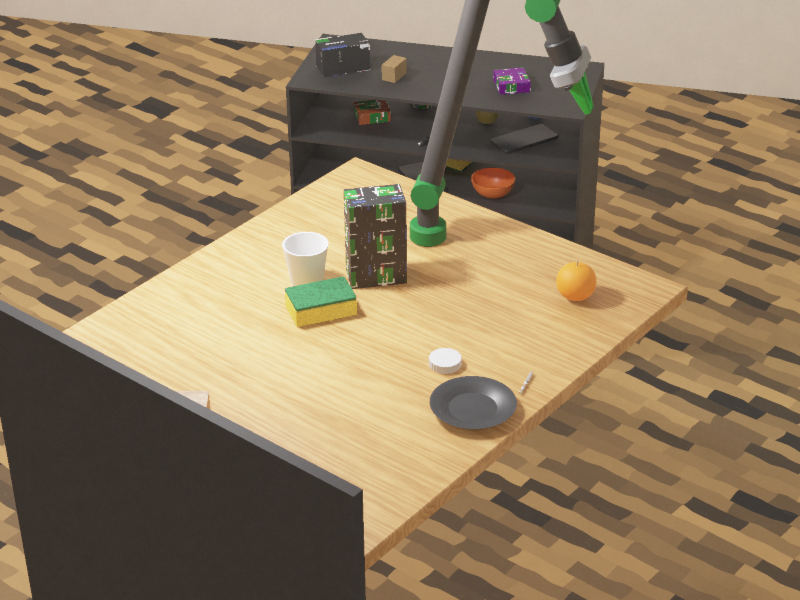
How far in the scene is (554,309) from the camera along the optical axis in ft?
9.72

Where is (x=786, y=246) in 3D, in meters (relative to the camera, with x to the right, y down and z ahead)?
(1.099, -0.152, 4.814)

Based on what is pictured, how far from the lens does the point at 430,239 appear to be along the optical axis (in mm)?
3125

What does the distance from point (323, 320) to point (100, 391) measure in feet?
1.50

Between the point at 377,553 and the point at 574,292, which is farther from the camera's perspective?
the point at 574,292

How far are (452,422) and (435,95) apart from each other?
1.55m

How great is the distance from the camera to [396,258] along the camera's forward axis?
9.850 ft

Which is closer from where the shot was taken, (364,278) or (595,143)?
(364,278)

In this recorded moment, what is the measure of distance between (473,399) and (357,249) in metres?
0.39

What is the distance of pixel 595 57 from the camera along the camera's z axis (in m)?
5.67

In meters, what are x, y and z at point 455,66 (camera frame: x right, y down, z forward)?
(0.096, -0.404, 2.932)

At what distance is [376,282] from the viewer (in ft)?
9.92

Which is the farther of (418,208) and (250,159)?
(250,159)

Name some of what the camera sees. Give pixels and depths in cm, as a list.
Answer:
- box [375,236]: 296.9 cm
- sponge [320,301]: 292.0 cm

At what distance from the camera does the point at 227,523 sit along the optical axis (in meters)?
2.58

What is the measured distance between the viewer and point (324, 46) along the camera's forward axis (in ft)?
13.56

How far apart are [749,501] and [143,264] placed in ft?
6.05

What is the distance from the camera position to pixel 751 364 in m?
4.34
